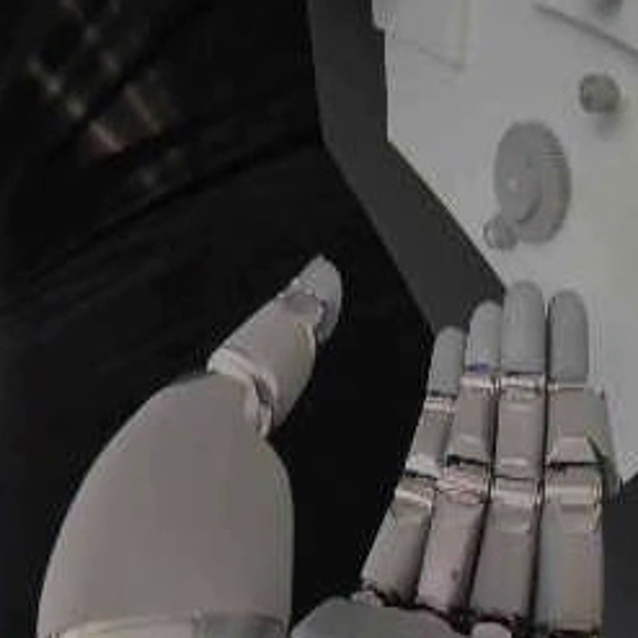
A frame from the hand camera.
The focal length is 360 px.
Q: Camera distance of the spot at (231, 81)? No need to be exact.
A: Around 50 inches.
Q: Along the viewing direction, how far away is the spot at (277, 231)? No need to be exact.
A: Around 50 inches.
Q: Depth of the spot at (27, 383) from the viewer? No need to be exact.
A: Around 41 inches.
Q: Between the spot at (440, 45) and the spot at (517, 202), what's the distance? No need to be exact.
A: Around 4 inches.
